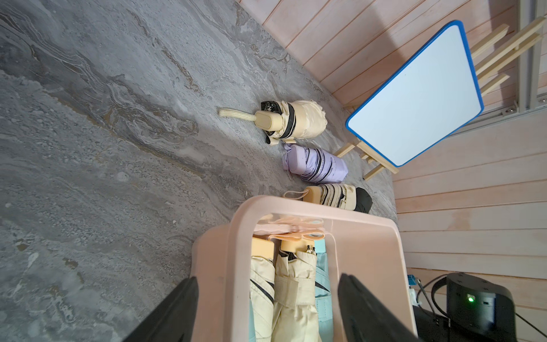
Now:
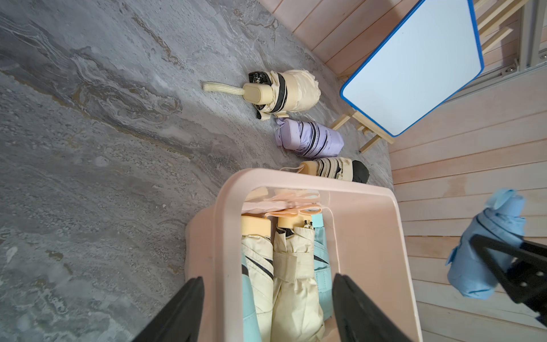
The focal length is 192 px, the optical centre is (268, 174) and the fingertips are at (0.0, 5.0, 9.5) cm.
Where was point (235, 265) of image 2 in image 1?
[245, 287]
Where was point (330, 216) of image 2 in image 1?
[332, 242]
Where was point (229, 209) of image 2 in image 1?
[242, 233]
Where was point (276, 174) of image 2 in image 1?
[284, 202]
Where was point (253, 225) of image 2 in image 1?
[257, 247]
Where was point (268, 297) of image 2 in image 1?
[267, 322]
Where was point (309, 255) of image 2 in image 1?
[311, 281]
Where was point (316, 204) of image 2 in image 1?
[319, 229]
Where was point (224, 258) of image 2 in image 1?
[235, 279]
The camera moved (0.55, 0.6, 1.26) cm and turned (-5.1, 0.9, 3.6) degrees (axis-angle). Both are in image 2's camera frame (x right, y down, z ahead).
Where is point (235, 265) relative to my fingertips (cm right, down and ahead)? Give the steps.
In image 1: (245, 287)
Lens distortion: small
With the camera's turn undone = (245, 287) rotated by (5.1, -0.9, -3.6) degrees = (249, 266)
Shift in x = 249 - 235 = 14 px
Pixels from centre = 249 - 268 = -19 px
Depth = (focal length * move right - pixels from centre * move ahead) / shift = (192 * 0.55 - (-19) * 1.26) / 14 = (105.6 - (-23.94)) / 14 = 129.54 / 14 = 9.3 cm
Right of the camera: about -1.6 cm
Down from the camera: about 4.1 cm
Offset = (right, down, depth) - fingertips = (-1.6, 4.1, 9.3) - (0.0, 5.0, 9.5) = (-1.6, -0.9, -0.2) cm
Between the fingers? yes
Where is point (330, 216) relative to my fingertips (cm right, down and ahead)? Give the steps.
In image 1: (332, 242)
Lens distortion: small
With the camera's turn undone = (332, 242) rotated by (5.1, -0.9, -3.6) degrees = (331, 219)
Shift in y = 219 - 216 = 3 px, too small to triangulate
Depth by eye: about 33.5 cm
Right of the camera: about 10.8 cm
Down from the camera: about 6.8 cm
Offset = (right, down, depth) - fingertips = (10.8, 6.8, 33.5) - (0.0, 5.0, 9.5) = (10.8, 1.8, 24.0) cm
Between the fingers? no
